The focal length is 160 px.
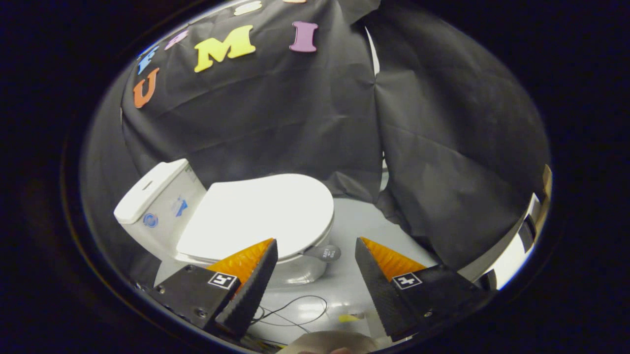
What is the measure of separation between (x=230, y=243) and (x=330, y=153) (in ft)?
2.98

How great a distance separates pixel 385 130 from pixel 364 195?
0.52 metres

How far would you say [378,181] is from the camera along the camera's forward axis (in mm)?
1077

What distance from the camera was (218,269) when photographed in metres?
0.08

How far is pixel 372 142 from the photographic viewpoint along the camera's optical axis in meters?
0.97

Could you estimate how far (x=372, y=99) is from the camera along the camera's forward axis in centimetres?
78.0

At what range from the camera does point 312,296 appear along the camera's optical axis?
19.05 inches

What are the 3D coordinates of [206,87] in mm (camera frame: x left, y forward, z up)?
(692, 599, 647)

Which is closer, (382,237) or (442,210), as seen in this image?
(442,210)

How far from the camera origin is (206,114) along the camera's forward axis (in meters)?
0.72

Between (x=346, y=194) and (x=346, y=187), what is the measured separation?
61mm

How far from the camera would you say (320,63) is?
2.339ft

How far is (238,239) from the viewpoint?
0.33 meters

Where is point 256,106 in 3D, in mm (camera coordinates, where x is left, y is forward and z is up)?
(384, 810, 504)

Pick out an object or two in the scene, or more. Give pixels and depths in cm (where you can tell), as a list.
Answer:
- pale floor [359,221]: 87.3 cm
- toilet [206,226]: 36.0 cm
- small square marker [222,280]
- small yellow scrap [349,318]
- tank [147,196]

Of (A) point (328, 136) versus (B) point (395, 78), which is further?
(A) point (328, 136)

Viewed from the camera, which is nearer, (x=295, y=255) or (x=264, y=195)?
(x=295, y=255)

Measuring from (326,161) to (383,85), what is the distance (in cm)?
69.6
